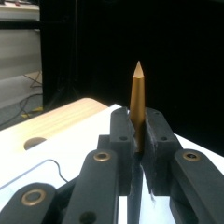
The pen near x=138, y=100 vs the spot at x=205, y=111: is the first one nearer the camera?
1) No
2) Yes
2) Yes
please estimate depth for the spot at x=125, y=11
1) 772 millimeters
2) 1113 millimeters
2) 1113 millimeters
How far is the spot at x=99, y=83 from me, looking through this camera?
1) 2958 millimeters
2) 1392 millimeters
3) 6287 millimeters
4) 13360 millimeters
2) 1392 millimeters
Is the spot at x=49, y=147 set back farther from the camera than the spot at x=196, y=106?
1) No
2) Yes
1) No
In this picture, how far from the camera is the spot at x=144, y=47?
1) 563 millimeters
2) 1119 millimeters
2) 1119 millimeters
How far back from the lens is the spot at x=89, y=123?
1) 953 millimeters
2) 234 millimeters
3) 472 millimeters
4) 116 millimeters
3) 472 millimeters
